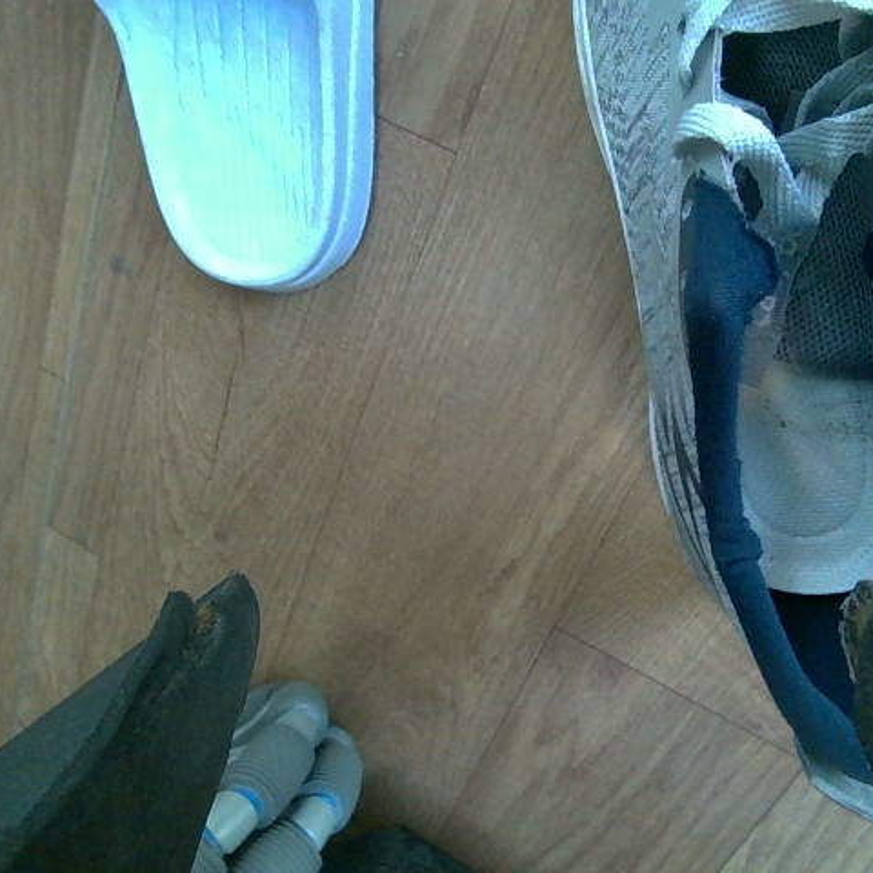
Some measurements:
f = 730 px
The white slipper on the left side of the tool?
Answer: yes
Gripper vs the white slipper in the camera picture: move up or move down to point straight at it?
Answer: up
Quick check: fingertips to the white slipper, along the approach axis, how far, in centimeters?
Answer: 18.9 cm
